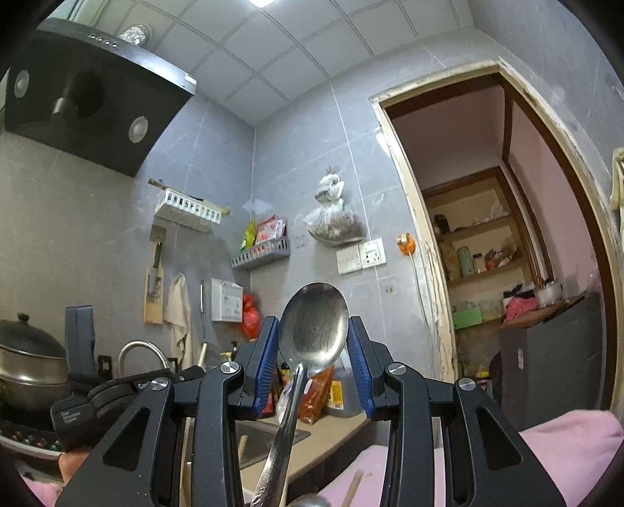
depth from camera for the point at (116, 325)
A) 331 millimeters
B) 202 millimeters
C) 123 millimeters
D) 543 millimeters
D
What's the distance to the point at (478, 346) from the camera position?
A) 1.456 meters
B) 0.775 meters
A
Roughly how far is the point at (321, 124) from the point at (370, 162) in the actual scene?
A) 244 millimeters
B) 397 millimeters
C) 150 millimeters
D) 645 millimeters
B
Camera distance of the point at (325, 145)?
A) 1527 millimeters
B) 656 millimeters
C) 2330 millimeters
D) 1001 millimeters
D
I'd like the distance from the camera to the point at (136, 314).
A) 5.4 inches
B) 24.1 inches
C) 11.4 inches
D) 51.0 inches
B
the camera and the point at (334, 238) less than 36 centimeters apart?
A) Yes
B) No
B
